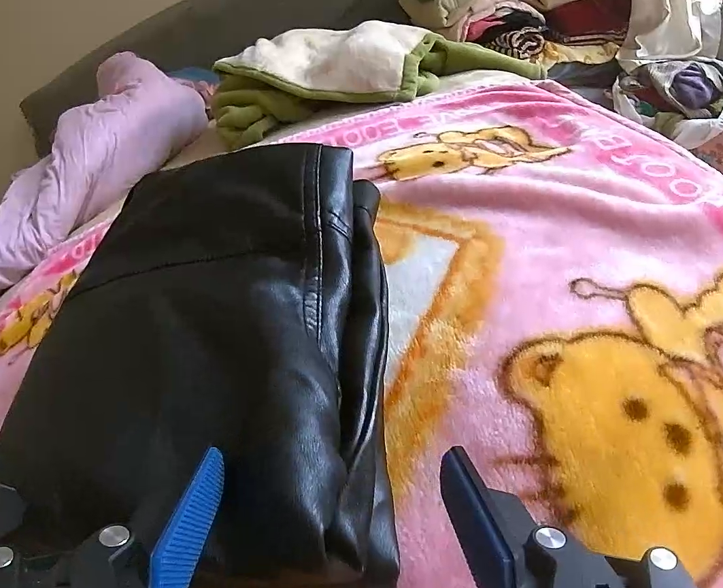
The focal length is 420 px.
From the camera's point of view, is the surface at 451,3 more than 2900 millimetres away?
Nope.
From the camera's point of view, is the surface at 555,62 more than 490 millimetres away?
Yep.
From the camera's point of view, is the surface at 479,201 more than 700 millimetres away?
Nope.
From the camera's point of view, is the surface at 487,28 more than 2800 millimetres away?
Nope.
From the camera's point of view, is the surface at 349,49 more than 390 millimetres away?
Yep.
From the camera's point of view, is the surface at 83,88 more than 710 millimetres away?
Yep.
